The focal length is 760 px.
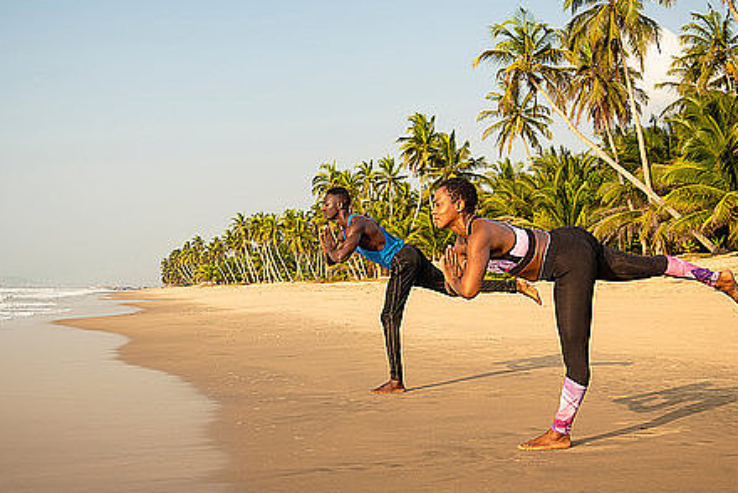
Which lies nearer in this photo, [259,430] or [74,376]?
[259,430]

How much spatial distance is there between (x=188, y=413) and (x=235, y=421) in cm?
59

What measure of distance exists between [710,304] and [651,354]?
717 cm

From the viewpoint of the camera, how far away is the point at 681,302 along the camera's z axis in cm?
1617

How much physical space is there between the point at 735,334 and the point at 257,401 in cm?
718

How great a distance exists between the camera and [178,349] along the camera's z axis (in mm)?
11507

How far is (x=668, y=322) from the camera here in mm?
12702

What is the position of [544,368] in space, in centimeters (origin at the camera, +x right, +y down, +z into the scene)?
(180, 125, 796)

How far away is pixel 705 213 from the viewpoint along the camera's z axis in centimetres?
2937

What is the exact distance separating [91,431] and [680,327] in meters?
9.35

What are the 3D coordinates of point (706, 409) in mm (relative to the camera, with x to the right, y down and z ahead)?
(2450, 1183, 5673)

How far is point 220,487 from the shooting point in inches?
150

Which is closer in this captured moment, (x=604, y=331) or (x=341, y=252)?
(x=341, y=252)

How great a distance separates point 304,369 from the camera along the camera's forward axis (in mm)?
8322

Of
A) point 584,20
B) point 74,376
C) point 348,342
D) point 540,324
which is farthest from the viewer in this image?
point 584,20

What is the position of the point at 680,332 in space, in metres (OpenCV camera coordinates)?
(4.47, 1.23, 11.16)

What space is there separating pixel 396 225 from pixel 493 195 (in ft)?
45.1

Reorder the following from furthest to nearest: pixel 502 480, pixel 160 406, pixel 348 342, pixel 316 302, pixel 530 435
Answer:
pixel 316 302 > pixel 348 342 > pixel 160 406 > pixel 530 435 > pixel 502 480

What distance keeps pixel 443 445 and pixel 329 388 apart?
2506 millimetres

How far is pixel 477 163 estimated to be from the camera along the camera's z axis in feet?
182

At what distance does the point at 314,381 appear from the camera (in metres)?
7.45

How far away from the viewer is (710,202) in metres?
29.6

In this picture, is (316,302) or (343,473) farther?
(316,302)
